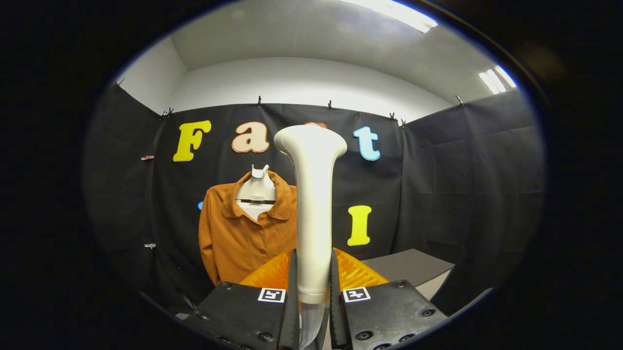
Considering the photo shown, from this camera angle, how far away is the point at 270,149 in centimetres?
90.5

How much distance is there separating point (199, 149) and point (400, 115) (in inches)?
64.97

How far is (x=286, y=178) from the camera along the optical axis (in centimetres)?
90.0

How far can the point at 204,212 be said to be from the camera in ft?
1.425

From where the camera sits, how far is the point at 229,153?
84.5 cm

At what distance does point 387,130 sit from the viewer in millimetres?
1095

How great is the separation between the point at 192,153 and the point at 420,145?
1.584m

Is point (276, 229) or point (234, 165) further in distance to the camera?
point (234, 165)

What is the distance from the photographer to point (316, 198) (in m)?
0.128

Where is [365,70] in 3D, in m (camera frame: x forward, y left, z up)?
(1.290, -0.564, 1.428)

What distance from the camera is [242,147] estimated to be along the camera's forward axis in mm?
866

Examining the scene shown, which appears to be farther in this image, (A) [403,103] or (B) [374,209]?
(A) [403,103]

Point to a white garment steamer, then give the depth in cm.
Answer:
(312,214), 12.4 cm

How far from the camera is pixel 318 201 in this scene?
0.127 m

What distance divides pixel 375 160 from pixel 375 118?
0.414 metres

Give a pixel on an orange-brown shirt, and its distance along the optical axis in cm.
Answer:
(243, 233), 44.7 cm

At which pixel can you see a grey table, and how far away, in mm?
(412, 268), 459 mm

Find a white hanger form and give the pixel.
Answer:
(257, 190)

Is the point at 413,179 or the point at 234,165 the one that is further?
the point at 413,179

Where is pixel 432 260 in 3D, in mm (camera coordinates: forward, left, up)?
(461, -506, -391)

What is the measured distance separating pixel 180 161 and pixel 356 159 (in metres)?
1.174
